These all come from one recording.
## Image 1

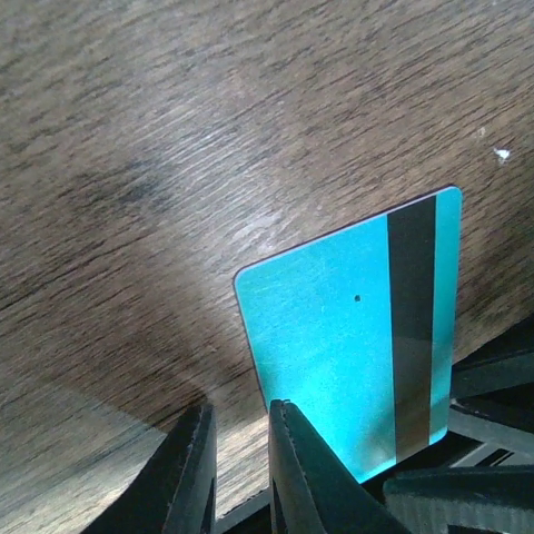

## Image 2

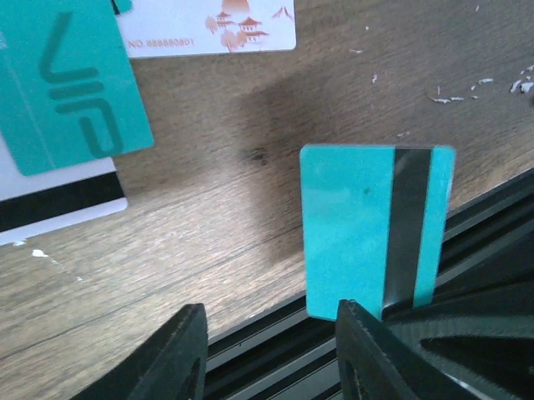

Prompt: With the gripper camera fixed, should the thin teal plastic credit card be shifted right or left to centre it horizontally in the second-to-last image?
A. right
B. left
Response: B. left

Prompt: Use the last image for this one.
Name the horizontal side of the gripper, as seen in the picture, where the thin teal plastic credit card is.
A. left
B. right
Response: A. left

